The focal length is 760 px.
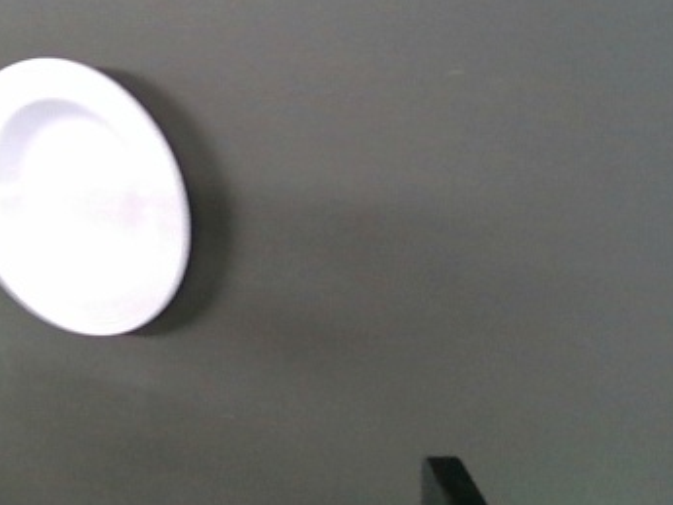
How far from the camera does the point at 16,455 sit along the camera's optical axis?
0.732 meters

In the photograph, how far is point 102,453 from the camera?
680 millimetres

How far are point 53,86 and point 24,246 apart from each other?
15.0 centimetres

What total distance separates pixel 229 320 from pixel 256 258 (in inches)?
2.37

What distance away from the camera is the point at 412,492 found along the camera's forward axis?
56.4 centimetres

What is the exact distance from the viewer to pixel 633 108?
0.426 m

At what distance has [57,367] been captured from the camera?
66.4 centimetres

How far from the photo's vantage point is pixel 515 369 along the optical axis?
50.3 centimetres

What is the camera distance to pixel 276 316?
0.558 meters

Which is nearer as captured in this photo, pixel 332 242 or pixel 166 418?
pixel 332 242

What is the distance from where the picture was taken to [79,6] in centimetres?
52.8

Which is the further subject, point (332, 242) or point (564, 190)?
point (332, 242)

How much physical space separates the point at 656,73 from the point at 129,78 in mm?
340

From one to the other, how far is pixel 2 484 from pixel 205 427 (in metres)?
0.291

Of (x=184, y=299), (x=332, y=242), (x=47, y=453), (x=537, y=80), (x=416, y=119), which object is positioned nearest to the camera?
(x=537, y=80)

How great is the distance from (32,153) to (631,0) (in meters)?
0.432

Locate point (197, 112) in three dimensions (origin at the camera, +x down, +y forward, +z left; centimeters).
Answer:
(-9.9, 52.3, 9.8)

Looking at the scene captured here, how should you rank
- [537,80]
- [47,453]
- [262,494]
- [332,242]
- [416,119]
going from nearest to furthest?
[537,80]
[416,119]
[332,242]
[262,494]
[47,453]

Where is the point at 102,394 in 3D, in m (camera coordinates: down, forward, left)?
(0.127, 0.654, 0.208)

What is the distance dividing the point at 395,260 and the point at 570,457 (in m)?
0.167

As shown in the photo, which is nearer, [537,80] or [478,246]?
[537,80]

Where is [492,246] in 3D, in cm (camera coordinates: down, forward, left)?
(-0.4, 48.0, -9.4)

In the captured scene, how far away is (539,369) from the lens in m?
0.498
